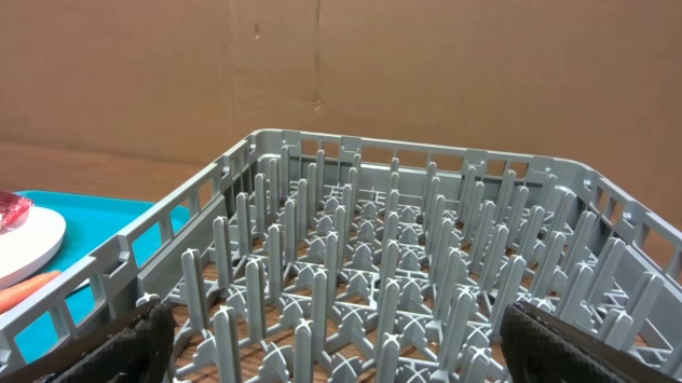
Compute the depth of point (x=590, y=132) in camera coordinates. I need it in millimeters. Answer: 532 millimeters, roughly.
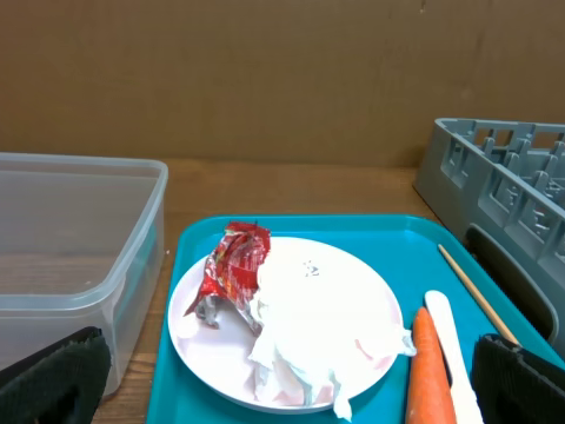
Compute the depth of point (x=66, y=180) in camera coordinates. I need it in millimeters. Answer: 353 millimeters, roughly.
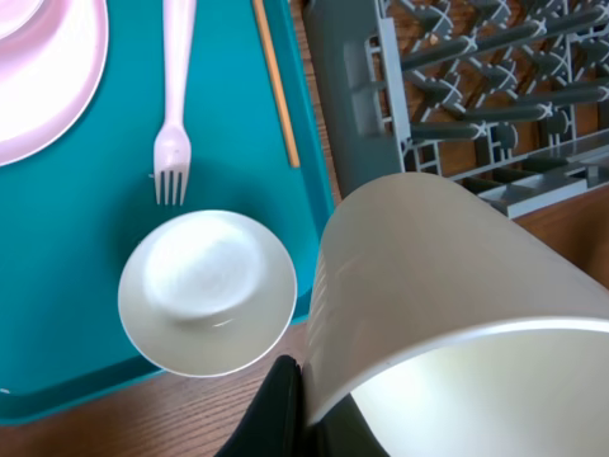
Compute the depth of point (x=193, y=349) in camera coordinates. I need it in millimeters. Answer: 299 millimeters, roughly.
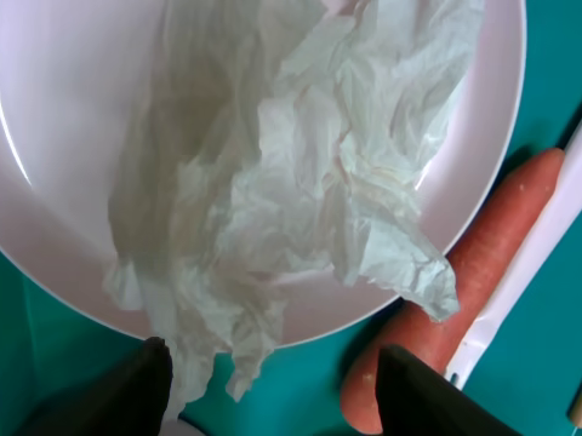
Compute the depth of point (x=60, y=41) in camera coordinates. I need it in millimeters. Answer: 127 millimeters, roughly.
